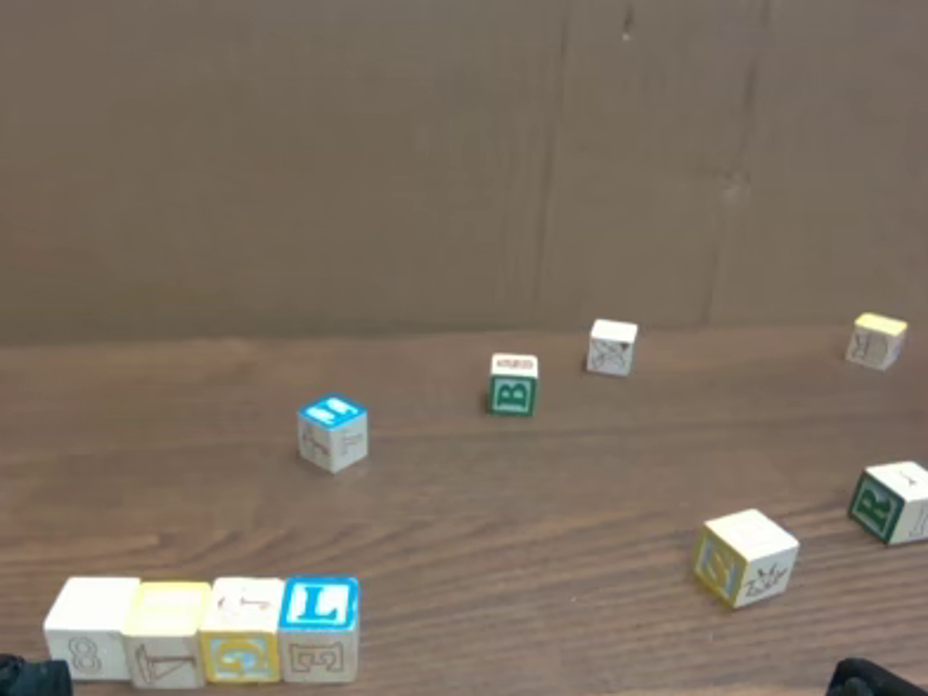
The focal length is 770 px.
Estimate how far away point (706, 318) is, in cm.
62.8
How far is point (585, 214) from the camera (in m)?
0.576
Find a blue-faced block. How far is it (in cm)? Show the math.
Pixel: (323, 619)
Edge pixels: (319, 576), (319, 682)
Apparent span = 682 - 576 = 106 px
Actual span ~ 4.2 cm
Depth = focal length * actual span / apparent span = 770 * 4.2 / 106 = 30.5 cm
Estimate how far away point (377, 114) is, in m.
0.531
